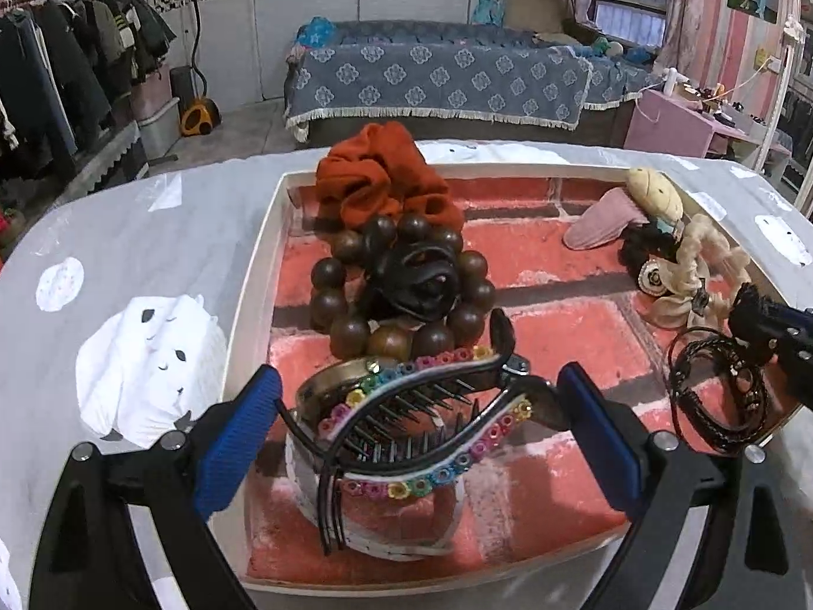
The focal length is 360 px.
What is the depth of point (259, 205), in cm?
26.2
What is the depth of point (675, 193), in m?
0.244
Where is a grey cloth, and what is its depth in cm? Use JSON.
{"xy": [172, 235], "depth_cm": 22.9}
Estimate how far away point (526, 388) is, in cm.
10.0
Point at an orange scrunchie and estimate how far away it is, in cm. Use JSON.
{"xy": [375, 172], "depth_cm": 19.8}
